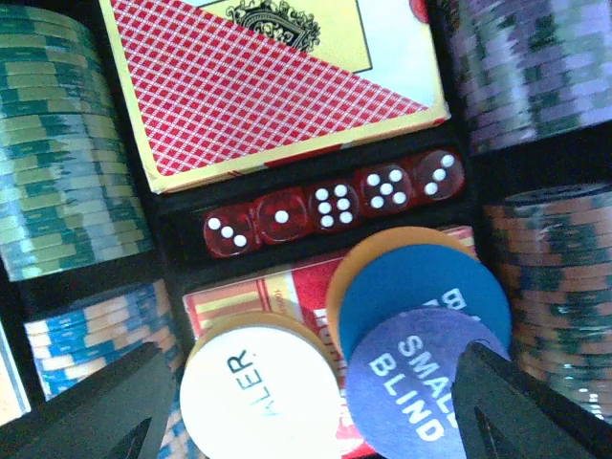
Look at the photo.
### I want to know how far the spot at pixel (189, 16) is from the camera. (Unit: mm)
Estimated at 106 millimetres.

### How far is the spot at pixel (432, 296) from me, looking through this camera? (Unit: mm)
Roughly 105 millimetres.

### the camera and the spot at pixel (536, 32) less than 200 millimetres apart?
Yes

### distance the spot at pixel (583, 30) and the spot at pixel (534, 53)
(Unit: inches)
Roughly 0.5 inches.

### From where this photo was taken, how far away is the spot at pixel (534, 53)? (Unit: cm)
About 9.4 centimetres from the camera.

